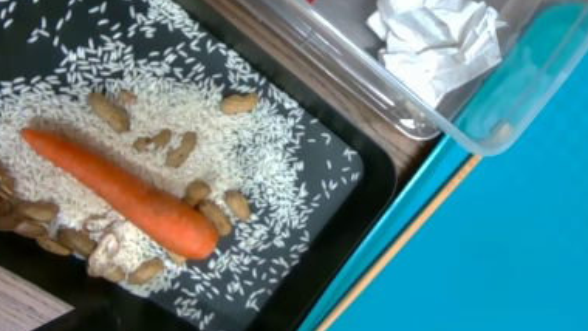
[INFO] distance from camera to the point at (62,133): 32.6 cm
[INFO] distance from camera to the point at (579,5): 33.6 cm
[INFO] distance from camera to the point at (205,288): 36.1 cm
